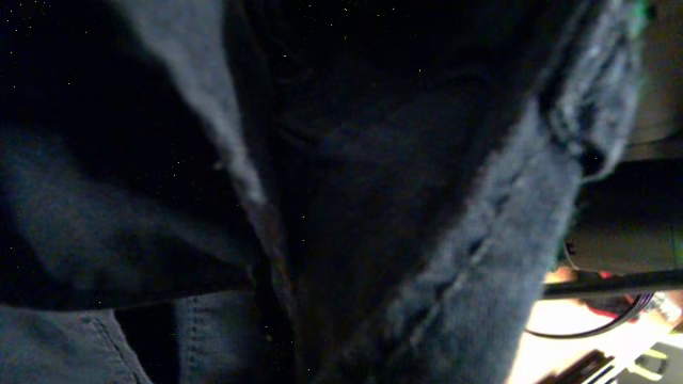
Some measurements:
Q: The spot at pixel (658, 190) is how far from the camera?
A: 11.7 cm
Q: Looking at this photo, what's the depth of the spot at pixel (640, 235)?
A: 12.2 cm
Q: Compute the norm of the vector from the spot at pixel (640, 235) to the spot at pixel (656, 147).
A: 3.4 cm
